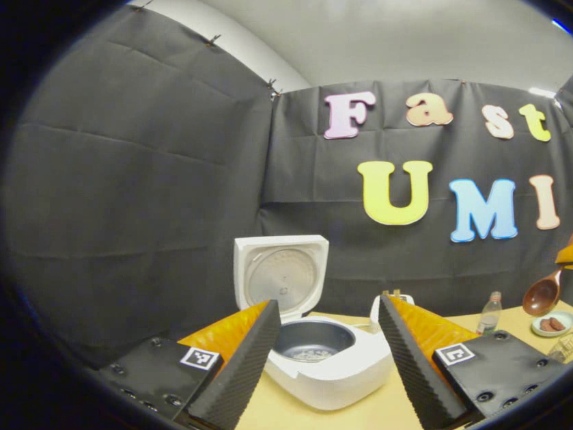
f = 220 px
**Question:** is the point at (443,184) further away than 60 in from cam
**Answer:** no

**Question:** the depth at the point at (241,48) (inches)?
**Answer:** approx. 65.1 in

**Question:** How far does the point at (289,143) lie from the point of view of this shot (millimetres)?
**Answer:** approx. 1096 mm

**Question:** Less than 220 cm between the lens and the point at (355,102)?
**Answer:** yes

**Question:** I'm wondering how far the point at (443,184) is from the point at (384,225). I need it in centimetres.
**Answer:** approx. 31.5 cm

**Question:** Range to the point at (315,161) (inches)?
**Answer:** approx. 39.0 in

